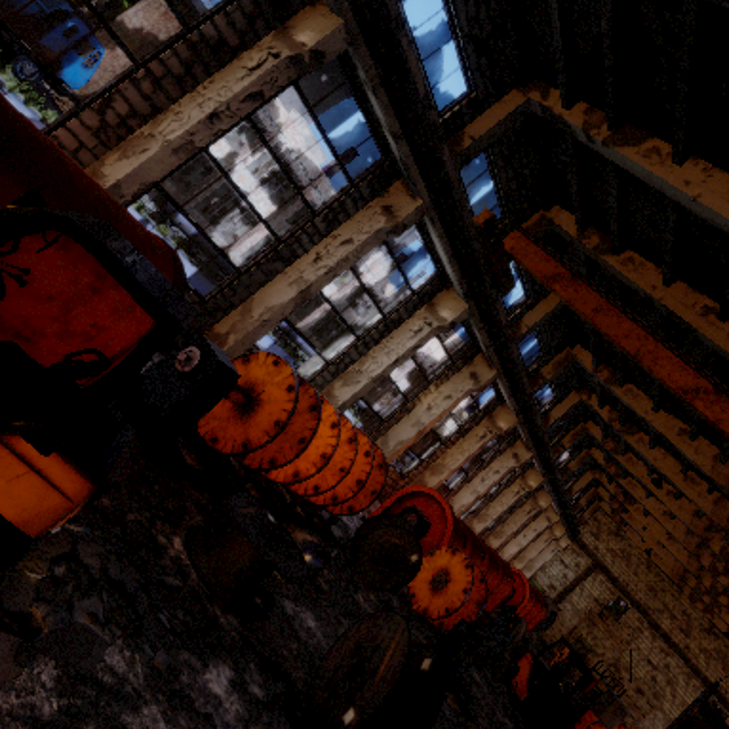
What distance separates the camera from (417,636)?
47.4ft

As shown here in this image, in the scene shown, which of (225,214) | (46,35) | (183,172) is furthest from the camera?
(225,214)

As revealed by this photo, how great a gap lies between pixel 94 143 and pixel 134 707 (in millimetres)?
8487

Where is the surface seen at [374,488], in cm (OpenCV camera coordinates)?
(31, 287, 1434)

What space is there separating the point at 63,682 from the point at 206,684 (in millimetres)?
1736

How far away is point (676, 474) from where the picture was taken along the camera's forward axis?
25313 millimetres

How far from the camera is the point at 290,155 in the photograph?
116 ft

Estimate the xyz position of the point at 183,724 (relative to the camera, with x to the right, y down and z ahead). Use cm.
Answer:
(-150, 308, 555)

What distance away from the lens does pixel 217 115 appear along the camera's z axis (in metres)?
10.2

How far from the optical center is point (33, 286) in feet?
21.7

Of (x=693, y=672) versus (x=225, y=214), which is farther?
(x=225, y=214)

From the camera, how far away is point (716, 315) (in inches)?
564

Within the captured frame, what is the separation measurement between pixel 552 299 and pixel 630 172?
361 inches

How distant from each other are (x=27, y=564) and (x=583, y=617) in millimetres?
45445

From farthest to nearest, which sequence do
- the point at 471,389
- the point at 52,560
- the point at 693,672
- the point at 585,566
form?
the point at 585,566, the point at 693,672, the point at 471,389, the point at 52,560

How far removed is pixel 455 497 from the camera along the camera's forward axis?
2881 centimetres

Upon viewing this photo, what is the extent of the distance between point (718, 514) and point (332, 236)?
815 inches

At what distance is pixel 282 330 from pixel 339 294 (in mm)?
5862

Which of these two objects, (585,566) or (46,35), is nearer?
(46,35)

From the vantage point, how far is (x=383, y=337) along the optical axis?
58.4 ft

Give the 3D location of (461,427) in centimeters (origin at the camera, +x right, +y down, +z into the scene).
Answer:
(410, 255, 2469)

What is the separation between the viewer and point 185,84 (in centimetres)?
1047

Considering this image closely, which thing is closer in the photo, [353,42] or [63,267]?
[63,267]
